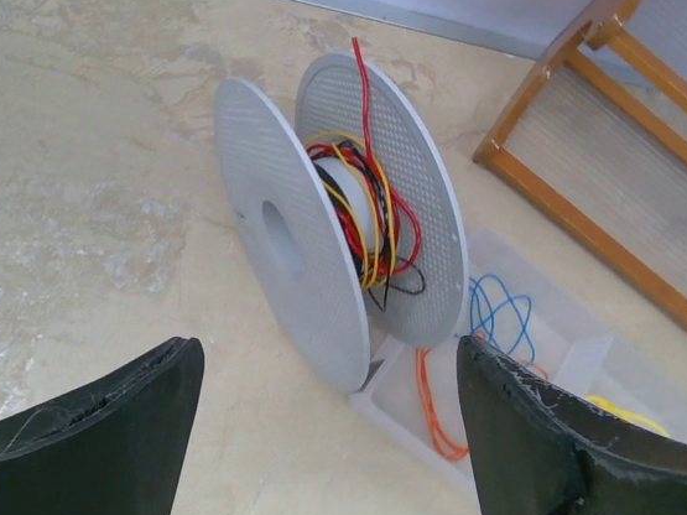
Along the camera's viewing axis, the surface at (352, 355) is 28 cm out.
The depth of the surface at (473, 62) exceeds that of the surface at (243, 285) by 13 cm.
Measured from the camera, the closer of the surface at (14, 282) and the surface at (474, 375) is the surface at (474, 375).
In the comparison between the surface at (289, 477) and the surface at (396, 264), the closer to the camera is the surface at (396, 264).
